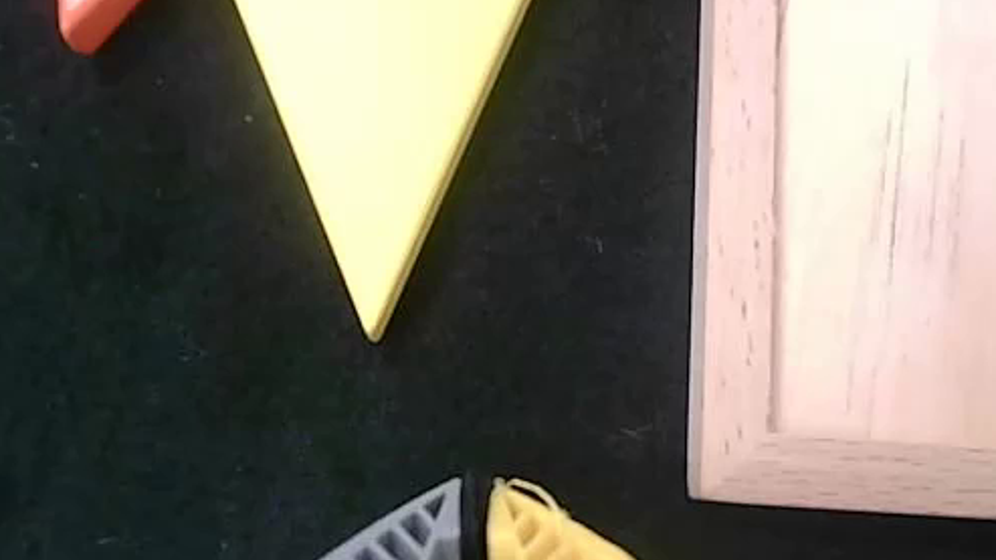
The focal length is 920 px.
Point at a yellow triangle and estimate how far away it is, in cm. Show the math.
Location: (401, 51)
Edge pixels: (234, 3), (480, 112)
Size in the image = sqrt((480 - 234)^2 + (112 - 3)^2) = 269 px
Physical size: about 4.2 cm
Depth = focal length * physical size / size in the image = 920 * 4.2 / 269 = 14.4 cm
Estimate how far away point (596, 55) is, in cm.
14.6
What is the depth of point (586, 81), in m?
0.146
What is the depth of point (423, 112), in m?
0.140
